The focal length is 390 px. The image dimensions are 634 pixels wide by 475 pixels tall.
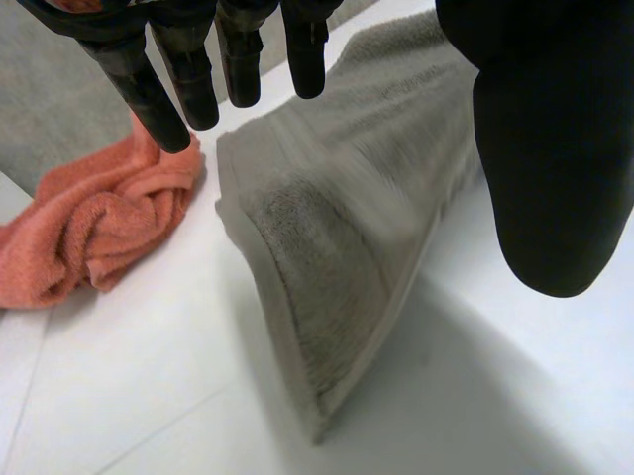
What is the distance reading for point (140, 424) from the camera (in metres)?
0.199

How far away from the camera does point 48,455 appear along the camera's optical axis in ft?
0.693

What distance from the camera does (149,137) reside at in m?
0.358

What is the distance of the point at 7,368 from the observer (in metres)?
0.306

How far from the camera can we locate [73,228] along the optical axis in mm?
284

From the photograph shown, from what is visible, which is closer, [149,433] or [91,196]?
[149,433]

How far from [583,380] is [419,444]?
0.059 metres

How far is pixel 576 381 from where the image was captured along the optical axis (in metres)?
0.129

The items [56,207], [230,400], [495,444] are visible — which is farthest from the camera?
[56,207]

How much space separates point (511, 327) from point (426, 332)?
32 millimetres

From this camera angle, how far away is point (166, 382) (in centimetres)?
21.1

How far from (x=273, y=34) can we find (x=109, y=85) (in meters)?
0.261

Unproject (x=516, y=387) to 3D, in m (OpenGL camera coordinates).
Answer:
(0.069, -0.051, -0.134)

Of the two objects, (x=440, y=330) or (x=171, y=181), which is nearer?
(x=440, y=330)

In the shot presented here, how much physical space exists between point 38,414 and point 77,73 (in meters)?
0.489

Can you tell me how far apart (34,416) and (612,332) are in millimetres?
315

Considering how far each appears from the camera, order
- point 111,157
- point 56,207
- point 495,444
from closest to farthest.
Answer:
point 495,444, point 56,207, point 111,157

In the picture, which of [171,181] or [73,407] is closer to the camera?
[73,407]

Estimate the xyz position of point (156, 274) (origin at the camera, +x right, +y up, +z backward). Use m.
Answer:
(-0.126, -0.026, -0.301)

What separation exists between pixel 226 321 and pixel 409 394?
4.68 inches

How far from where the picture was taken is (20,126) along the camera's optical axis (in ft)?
1.811

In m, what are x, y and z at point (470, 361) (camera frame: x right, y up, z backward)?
(0.057, -0.046, -0.145)

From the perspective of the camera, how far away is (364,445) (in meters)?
0.140
